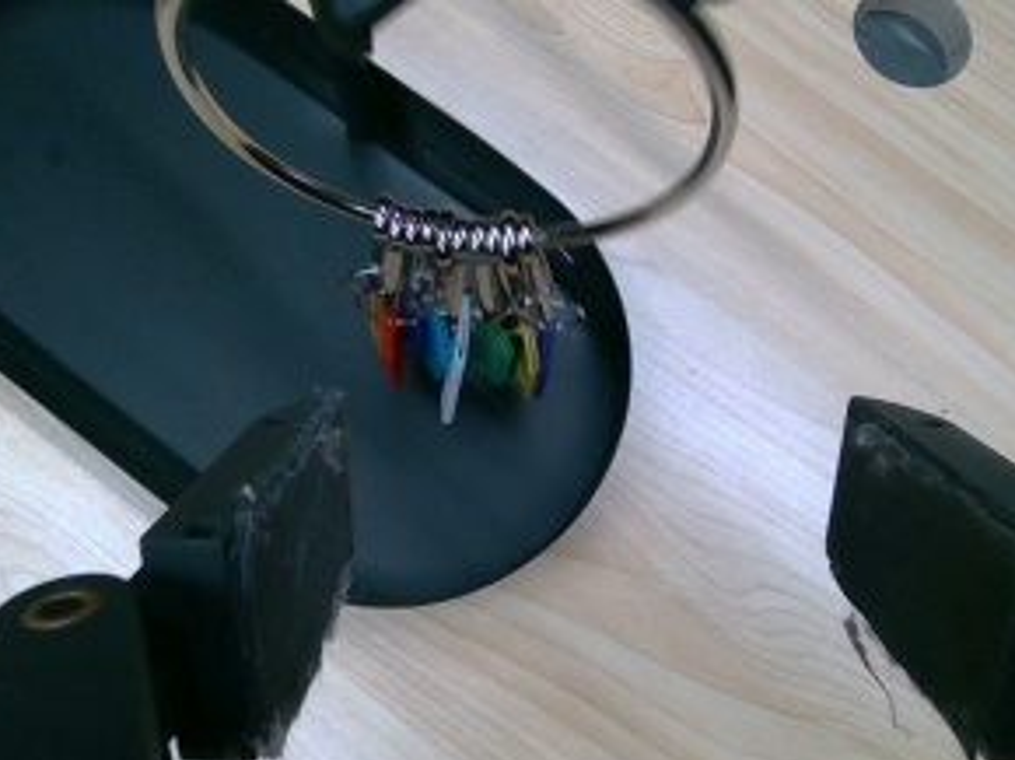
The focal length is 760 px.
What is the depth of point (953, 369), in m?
0.285
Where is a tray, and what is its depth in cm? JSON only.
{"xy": [54, 208], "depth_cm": 27.4}
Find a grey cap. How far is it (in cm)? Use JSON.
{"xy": [908, 36], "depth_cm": 31.0}
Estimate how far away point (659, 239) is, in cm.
28.7
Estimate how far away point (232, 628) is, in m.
0.069
